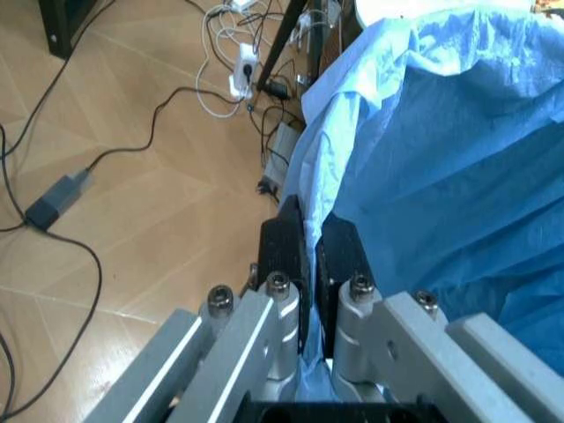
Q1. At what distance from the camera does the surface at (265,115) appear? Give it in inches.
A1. Roughly 51.4 inches from the viewpoint.

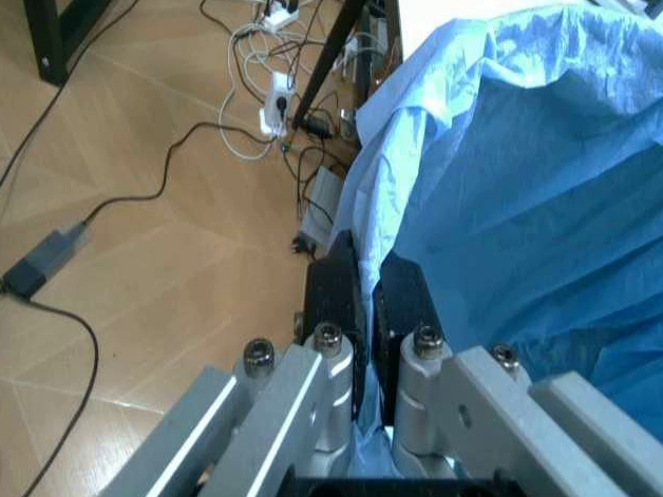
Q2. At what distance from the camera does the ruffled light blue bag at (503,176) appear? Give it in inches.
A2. Roughly 6.9 inches from the viewpoint.

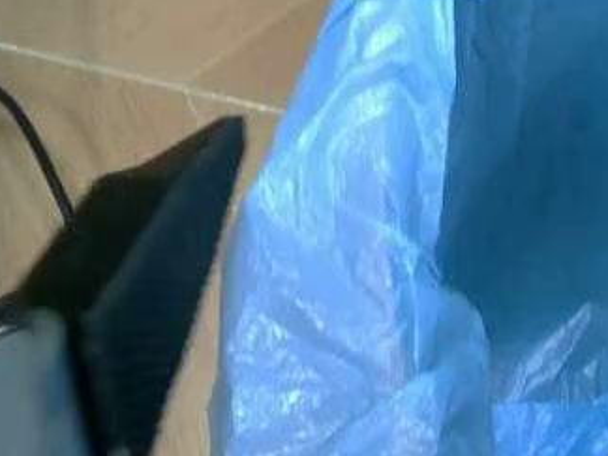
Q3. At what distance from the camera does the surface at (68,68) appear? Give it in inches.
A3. Roughly 17.5 inches from the viewpoint.

